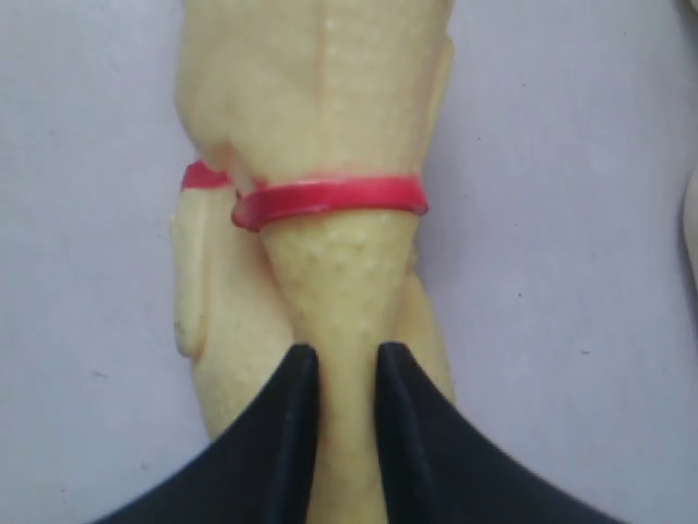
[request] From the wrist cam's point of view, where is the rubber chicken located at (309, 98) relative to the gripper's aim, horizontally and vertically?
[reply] Left: 0.7cm, then up: 6.0cm.
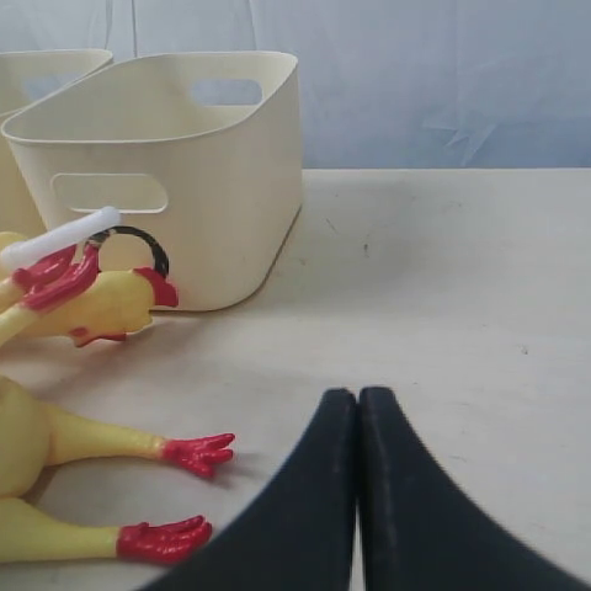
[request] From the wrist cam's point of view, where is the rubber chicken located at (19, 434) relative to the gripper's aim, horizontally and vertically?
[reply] Left: 16.8cm, then down: 11.3cm.
